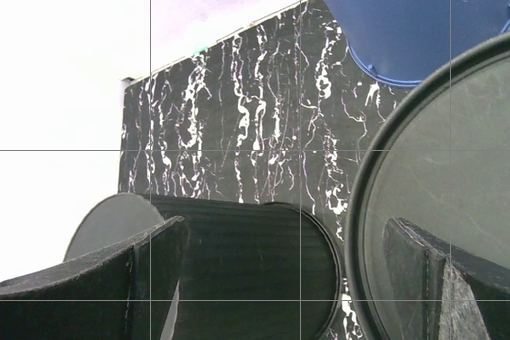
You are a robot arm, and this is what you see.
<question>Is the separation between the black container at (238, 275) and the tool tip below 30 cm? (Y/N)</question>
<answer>Y</answer>
